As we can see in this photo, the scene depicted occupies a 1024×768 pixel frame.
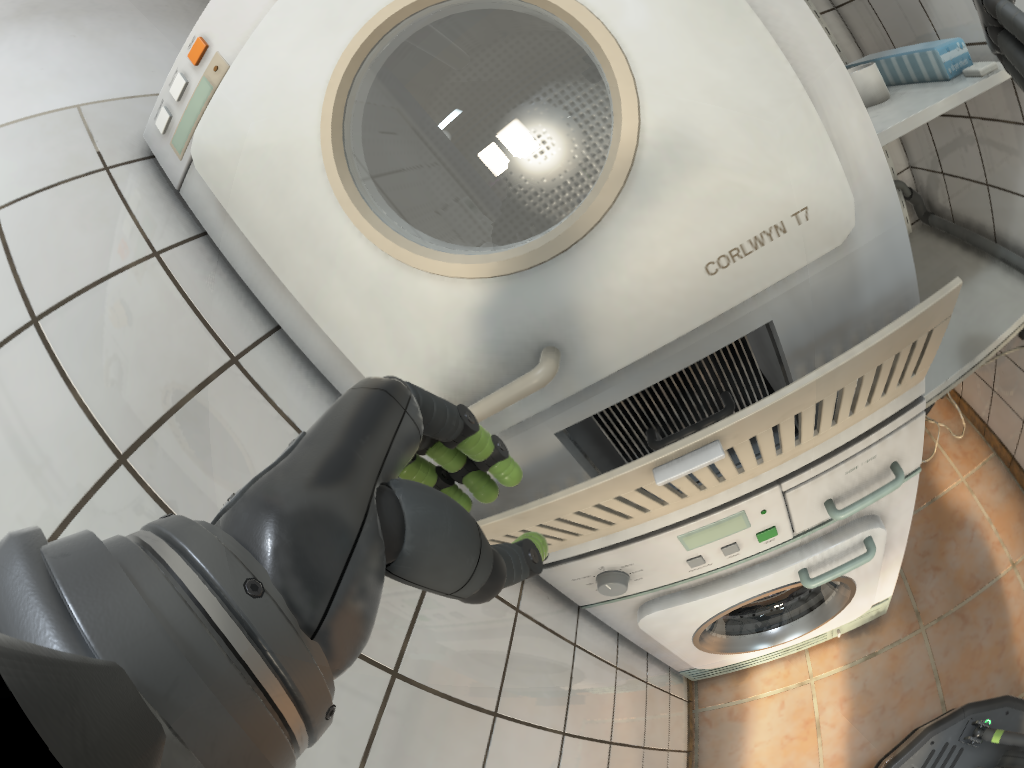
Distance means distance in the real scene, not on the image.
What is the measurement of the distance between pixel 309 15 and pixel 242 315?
1.042 ft

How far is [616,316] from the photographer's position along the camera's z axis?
0.937ft

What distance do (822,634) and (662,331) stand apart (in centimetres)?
99.3

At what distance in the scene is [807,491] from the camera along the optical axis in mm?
367

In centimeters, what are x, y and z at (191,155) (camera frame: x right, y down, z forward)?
(-36.3, -25.9, 27.5)

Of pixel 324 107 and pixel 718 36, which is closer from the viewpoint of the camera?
pixel 718 36

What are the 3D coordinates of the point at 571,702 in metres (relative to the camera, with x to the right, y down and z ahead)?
(0.095, 0.506, 0.463)

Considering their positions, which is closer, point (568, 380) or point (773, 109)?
point (773, 109)

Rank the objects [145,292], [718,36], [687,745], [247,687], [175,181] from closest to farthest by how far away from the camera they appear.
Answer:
[247,687] → [718,36] → [145,292] → [175,181] → [687,745]

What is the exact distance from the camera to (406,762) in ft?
0.803

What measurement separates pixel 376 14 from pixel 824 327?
1.494ft

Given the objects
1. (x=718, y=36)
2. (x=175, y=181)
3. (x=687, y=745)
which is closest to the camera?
(x=718, y=36)

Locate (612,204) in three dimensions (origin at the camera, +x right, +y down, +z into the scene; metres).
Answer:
(0.069, -0.123, 0.240)

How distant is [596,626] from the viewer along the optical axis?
0.622 metres

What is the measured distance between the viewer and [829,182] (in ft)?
0.623

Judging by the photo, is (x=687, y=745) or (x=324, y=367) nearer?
(x=324, y=367)

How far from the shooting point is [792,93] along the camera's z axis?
0.538 ft

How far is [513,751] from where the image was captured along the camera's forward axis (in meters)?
0.338

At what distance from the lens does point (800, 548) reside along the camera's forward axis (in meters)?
0.424

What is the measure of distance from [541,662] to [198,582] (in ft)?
1.902

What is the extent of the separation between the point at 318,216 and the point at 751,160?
0.340 meters

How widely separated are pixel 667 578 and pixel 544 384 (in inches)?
16.49

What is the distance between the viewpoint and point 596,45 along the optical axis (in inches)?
7.13
